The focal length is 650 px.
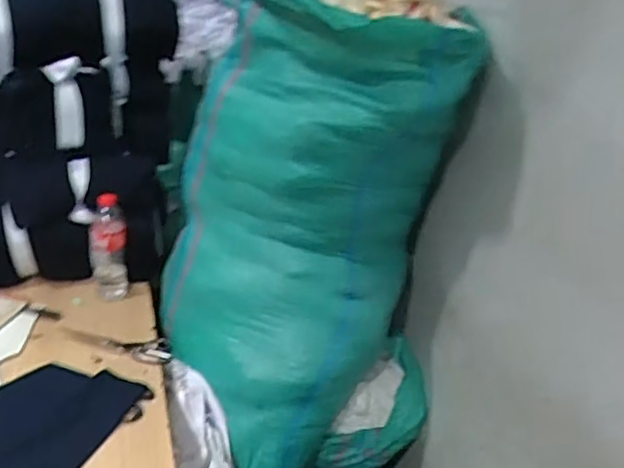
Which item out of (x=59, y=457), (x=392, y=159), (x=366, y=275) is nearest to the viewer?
(x=59, y=457)

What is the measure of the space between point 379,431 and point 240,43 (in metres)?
0.805

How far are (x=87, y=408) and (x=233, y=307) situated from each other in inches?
12.84

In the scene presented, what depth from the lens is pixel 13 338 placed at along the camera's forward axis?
3.642 ft

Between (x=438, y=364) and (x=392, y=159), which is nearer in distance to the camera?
(x=392, y=159)

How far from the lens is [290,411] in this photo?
1181 mm

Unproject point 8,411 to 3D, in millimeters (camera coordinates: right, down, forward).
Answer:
(-485, 286, 979)

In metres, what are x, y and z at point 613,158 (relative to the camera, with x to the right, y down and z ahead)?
(0.438, -0.111, 1.051)

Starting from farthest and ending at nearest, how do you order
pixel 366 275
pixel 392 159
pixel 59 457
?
pixel 366 275, pixel 392 159, pixel 59 457

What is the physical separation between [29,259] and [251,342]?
49.9 cm

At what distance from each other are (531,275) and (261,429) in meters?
0.529

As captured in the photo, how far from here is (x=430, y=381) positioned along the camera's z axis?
1.277m

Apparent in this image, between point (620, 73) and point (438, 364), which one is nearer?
point (620, 73)

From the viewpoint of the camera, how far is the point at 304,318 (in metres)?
1.188

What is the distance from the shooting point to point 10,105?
4.340 ft

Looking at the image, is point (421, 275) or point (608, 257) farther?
point (421, 275)

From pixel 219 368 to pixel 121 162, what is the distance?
56.5cm

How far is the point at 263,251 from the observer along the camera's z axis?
118.3 centimetres

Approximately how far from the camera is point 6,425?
0.957 metres

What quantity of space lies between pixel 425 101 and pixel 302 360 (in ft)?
1.589

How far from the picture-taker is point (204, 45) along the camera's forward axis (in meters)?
2.026

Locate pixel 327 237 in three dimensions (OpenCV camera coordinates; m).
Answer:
(0.024, 0.007, 1.175)

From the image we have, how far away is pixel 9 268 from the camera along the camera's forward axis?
126.9 cm
